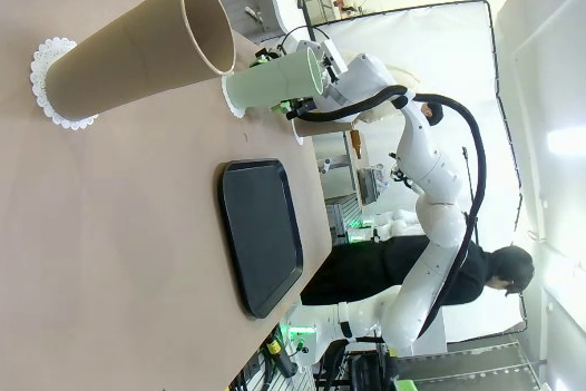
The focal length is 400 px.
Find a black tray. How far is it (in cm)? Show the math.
Position in the image: (260, 232)
Opposite edges: (246, 161), (277, 304)
Size in the image = sqrt((277 - 246)^2 + (304 - 161)^2) = 146 px
Physical size: about 26.6 cm
Distance = focal length * physical size / size in the image = 400 * 26.6 / 146 = 72.9 cm
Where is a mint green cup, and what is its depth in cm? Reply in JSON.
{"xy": [273, 82], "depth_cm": 65.1}
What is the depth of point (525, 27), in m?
3.013
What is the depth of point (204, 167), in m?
0.561
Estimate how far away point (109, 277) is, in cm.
35.7
